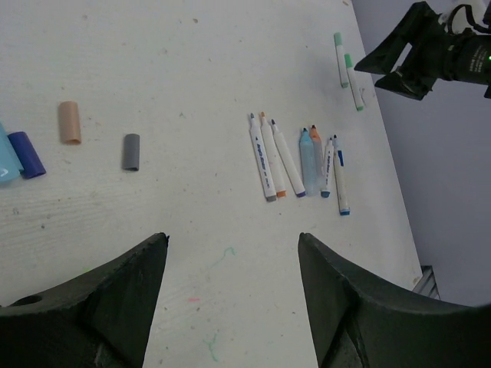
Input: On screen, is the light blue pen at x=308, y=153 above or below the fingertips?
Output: In the picture, the light blue pen at x=308, y=153 is above the fingertips.
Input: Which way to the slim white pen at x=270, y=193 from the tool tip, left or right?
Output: For the slim white pen at x=270, y=193, it's right.
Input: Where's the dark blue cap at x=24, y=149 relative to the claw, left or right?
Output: Left, as far as I can tell.
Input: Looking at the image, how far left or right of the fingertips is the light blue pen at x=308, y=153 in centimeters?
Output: 9.3 cm to the right to line up with the light blue pen at x=308, y=153.
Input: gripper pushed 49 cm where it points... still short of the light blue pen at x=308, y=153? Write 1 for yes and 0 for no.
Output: 0
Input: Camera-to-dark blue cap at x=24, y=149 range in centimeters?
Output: I'd say 19.3 cm.
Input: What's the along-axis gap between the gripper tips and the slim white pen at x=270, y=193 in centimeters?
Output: 15.4 cm along the approach axis.
